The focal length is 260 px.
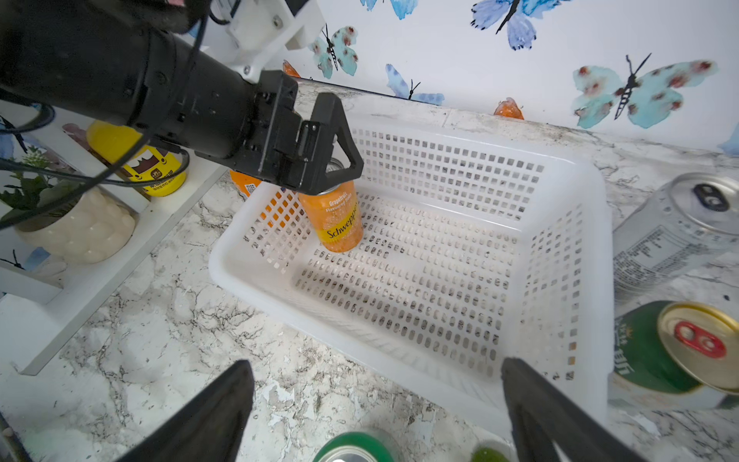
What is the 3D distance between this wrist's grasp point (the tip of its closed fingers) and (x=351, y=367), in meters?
0.219

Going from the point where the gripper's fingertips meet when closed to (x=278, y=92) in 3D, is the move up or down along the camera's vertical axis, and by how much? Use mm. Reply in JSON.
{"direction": "up", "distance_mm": 128}

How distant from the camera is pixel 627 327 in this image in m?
0.199

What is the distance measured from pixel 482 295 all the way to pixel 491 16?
407 mm

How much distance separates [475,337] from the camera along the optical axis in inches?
11.36

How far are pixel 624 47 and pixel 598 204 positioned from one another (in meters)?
0.286

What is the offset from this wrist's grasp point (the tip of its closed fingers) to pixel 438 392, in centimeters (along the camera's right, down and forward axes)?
(4.7, 5.6, 8.6)

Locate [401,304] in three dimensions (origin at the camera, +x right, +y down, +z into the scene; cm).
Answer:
(3.7, 8.6, 31.8)

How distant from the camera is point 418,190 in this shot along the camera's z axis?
0.384 m

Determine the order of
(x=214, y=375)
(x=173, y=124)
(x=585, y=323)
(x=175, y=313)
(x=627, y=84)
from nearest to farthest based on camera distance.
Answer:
(x=173, y=124) < (x=585, y=323) < (x=214, y=375) < (x=175, y=313) < (x=627, y=84)

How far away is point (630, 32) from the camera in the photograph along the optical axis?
35.1 cm

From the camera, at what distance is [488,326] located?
0.961 ft

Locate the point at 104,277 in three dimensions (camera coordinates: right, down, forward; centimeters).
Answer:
(-39.3, 6.5, 38.0)

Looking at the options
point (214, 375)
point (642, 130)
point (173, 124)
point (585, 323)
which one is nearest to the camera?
point (173, 124)

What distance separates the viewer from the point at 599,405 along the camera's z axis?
16.4 cm

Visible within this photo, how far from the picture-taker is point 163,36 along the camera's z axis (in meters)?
0.115

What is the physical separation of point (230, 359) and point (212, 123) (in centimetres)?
27.5

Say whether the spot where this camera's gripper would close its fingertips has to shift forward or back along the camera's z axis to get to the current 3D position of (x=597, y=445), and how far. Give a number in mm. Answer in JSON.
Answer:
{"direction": "back", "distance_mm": 36}

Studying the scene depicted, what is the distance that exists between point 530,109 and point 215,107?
0.518 meters

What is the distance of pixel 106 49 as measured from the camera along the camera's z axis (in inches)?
4.04

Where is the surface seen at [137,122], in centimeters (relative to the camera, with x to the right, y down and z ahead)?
(-11.2, -4.8, 12.4)

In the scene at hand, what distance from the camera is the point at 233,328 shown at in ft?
1.090

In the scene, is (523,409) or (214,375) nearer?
(523,409)

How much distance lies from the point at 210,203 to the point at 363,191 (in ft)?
0.888

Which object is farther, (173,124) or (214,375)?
(214,375)

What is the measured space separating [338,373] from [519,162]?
0.305 meters

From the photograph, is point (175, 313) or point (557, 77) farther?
point (557, 77)
